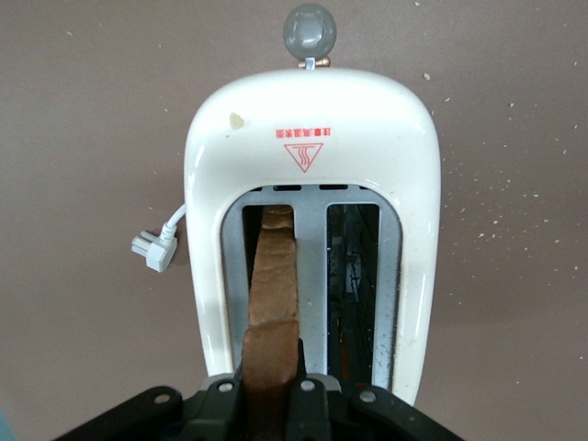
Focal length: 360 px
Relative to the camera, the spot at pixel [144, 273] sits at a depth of 14.4 in.
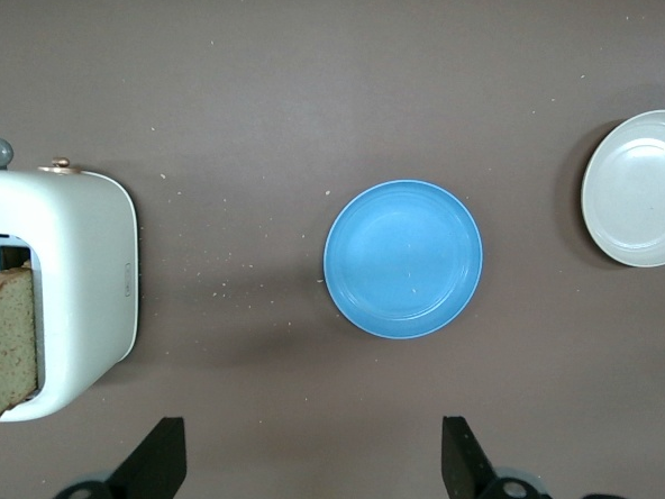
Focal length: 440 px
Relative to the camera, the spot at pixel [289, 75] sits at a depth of 20.3 in.
